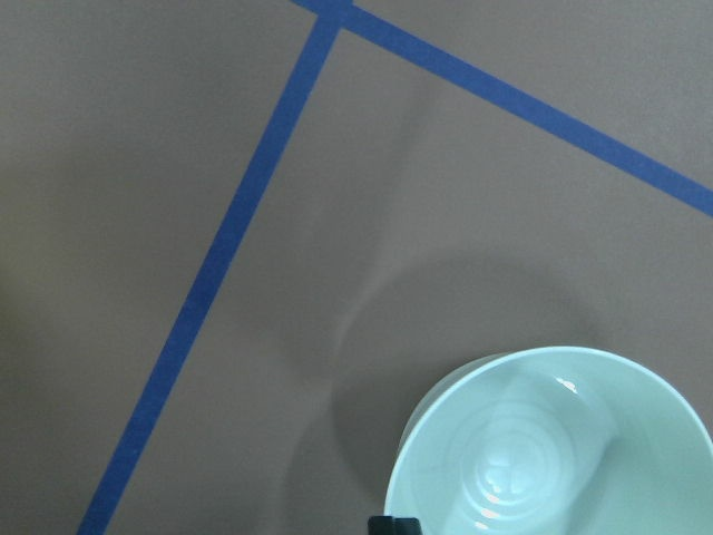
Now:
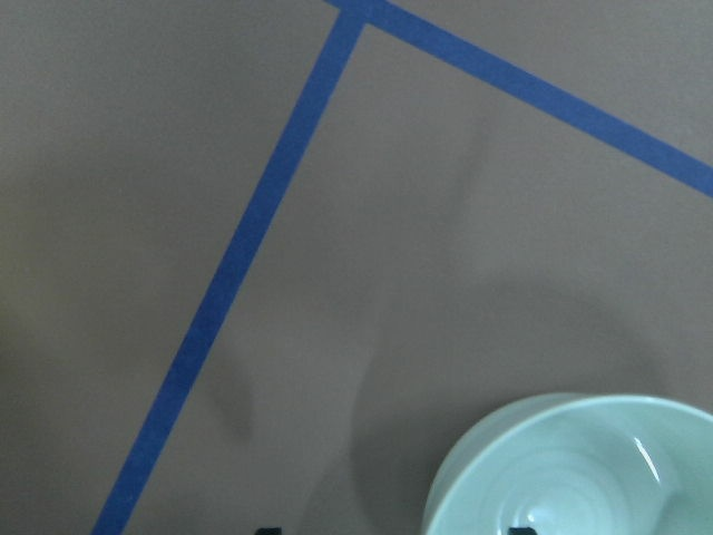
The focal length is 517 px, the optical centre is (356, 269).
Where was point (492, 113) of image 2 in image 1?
[454, 108]
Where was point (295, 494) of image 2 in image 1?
[282, 446]
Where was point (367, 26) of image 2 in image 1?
[341, 30]
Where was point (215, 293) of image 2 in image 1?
[208, 269]
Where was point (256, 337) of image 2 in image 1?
[246, 307]
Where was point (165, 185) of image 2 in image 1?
[162, 172]
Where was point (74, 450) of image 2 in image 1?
[83, 411]
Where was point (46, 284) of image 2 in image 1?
[55, 262]
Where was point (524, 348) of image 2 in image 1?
[482, 315]
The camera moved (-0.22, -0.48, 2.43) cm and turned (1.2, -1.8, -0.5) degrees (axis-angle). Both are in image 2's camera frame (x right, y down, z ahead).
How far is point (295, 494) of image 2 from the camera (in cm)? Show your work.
Match in image 1: (282, 446)
Lens distortion: small
With the camera's turn undone = (282, 446) rotated by (-1.2, 1.8, 0.5) degrees = (296, 457)
Disparity in y = 457 - 494 = -37 px
Pixels from centre = 457 - 269 = 188 px
Depth = (focal length * move down - pixels from centre * move ahead) / disparity = (517 * (-0.48) - 188 * 2.43) / (-37) = (-248.16 - 456.84) / (-37) = -705 / (-37) = 19.1 cm
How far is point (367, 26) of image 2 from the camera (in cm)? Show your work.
Match in image 1: (341, 30)
Lens distortion: small
With the camera's turn undone = (341, 30) rotated by (-1.2, 1.8, 0.5) degrees = (359, 43)
Disparity in y = 43 - 26 = 17 px
Pixels from centre = 43 - 269 = -226 px
Depth = (focal length * move down - pixels from centre * move ahead) / disparity = (517 * (-0.48) - (-226) * 2.43) / 17 = (-248.16 - (-549.18)) / 17 = 301.02 / 17 = 17.7 cm
